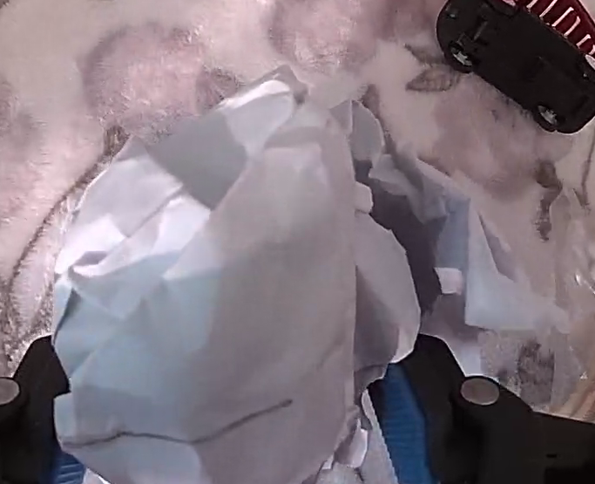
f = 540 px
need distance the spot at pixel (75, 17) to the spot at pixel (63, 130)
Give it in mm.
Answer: 42
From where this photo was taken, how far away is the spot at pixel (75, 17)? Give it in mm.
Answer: 159
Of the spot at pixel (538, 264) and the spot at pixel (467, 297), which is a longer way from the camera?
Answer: spot at pixel (538, 264)
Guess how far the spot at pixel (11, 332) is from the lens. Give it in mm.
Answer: 139
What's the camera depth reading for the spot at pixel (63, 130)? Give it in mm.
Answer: 152
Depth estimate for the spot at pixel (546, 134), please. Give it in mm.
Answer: 196
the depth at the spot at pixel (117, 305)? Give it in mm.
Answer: 76
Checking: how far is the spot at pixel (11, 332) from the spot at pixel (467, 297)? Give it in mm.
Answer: 123
